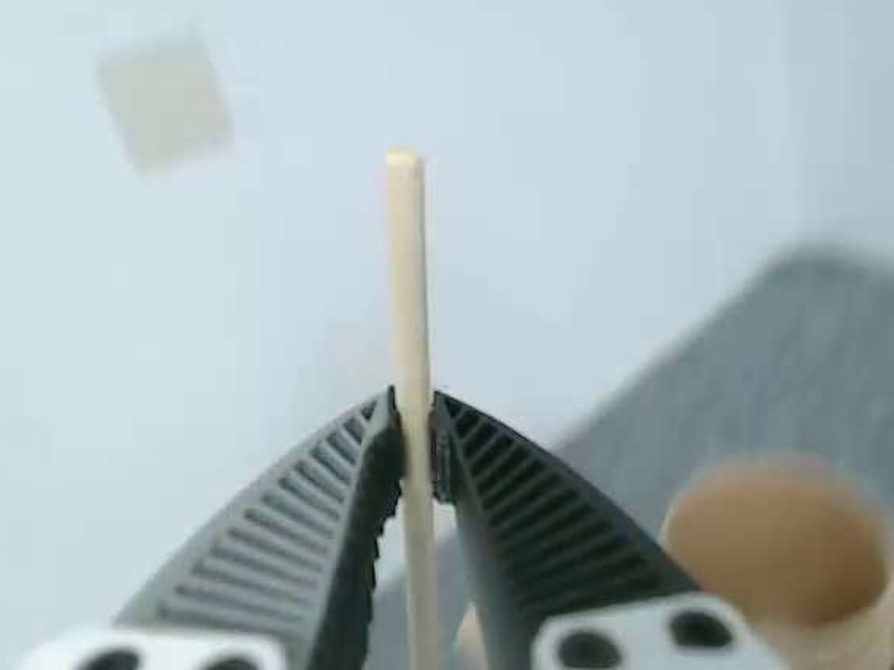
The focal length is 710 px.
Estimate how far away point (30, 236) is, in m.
0.354
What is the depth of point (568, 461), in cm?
59.5
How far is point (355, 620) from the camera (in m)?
0.093
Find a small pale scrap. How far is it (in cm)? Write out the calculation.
Position in the image: (162, 87)
Edges: (114, 120), (217, 85)
Size in the image = √((217 - 114)² + (120 - 85)²) = 109 px
Actual size ≈ 5.5 cm
Depth = focal length × actual size / size in the image = 710 × 5.5 / 109 = 35.8 cm
